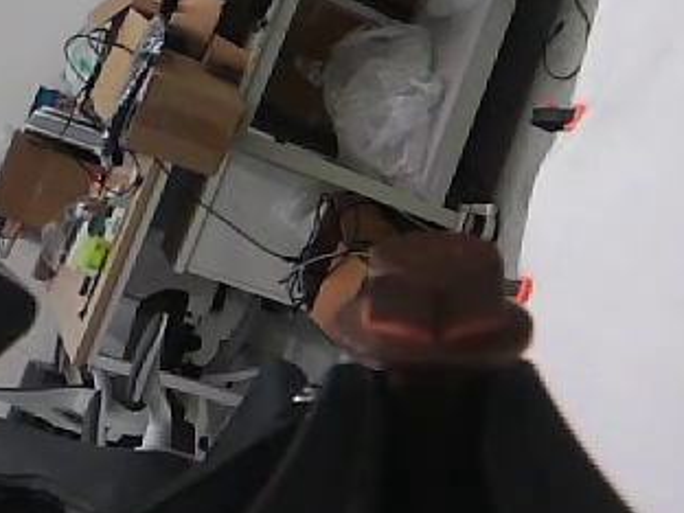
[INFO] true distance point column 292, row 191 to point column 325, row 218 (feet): 0.6
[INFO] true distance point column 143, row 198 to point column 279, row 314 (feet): 2.9
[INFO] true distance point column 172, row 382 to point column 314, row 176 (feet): 2.5
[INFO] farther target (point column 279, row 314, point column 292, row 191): point column 279, row 314
